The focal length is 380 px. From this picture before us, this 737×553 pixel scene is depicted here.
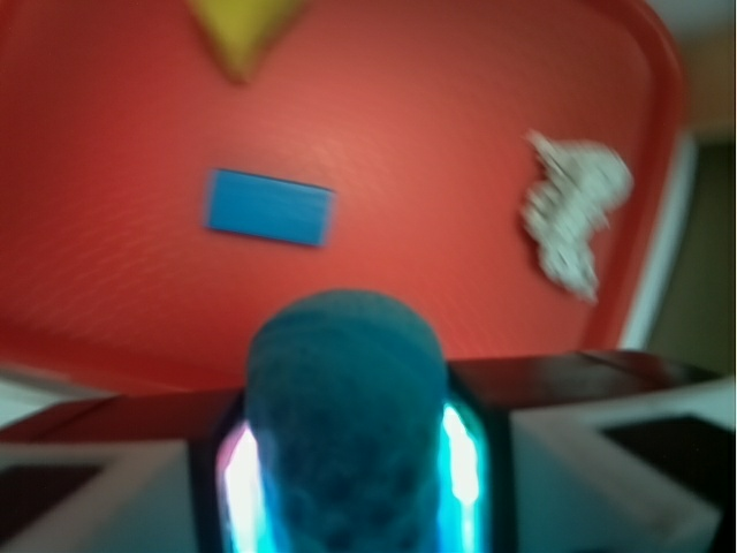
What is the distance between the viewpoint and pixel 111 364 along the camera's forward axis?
199 millimetres

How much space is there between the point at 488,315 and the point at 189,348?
7.02 inches

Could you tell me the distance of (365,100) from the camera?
204 mm

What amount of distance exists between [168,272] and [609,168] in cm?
26.1

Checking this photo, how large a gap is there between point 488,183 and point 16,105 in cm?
26.2

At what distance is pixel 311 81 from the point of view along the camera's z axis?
0.652 ft

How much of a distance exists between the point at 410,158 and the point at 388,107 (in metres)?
0.030

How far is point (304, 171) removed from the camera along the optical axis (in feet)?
0.675

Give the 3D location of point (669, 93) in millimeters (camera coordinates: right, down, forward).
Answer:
(208, -122, 223)

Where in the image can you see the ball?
(343, 419)

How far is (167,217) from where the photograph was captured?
19.9 cm

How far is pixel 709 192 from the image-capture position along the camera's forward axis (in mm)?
234

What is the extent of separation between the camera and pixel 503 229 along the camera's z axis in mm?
227

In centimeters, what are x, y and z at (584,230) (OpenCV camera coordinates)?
(14.1, -3.1, 22.3)

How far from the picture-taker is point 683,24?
0.704ft
